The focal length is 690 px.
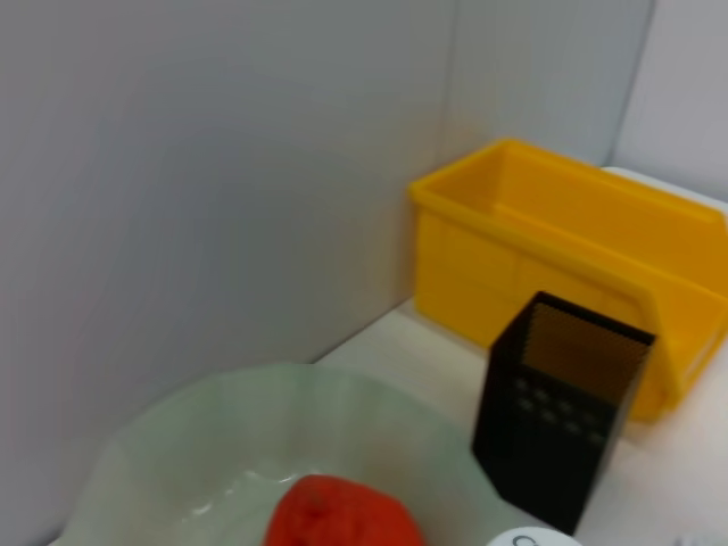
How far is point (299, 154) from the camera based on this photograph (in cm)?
41.6

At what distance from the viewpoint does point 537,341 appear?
1.461 feet

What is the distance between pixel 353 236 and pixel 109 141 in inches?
8.37

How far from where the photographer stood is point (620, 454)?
46.7cm

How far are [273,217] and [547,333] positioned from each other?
0.186 meters

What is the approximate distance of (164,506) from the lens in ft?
1.278

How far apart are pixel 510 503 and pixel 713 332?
0.640ft

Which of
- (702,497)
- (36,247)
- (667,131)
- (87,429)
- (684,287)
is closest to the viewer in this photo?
(36,247)

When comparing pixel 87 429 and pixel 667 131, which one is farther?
pixel 667 131

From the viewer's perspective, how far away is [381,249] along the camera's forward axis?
53.2cm

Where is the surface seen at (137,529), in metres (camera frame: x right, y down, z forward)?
(-0.116, 0.134, 0.370)

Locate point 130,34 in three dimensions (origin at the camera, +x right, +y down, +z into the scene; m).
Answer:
(-0.098, -0.105, 0.302)

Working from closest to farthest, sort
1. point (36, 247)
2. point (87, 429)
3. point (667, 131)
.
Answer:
1. point (36, 247)
2. point (87, 429)
3. point (667, 131)

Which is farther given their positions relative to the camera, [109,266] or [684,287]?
[684,287]

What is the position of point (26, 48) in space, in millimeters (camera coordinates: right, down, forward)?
(-128, -89, 272)

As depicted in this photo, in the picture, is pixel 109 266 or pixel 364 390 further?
pixel 364 390

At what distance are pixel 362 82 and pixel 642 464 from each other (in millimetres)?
309

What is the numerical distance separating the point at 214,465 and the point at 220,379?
1.99 inches

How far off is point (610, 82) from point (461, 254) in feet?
1.262

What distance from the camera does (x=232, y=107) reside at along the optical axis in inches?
14.24

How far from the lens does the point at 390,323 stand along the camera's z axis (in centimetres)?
57.0

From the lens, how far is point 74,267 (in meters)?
0.328

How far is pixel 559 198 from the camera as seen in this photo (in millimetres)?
578
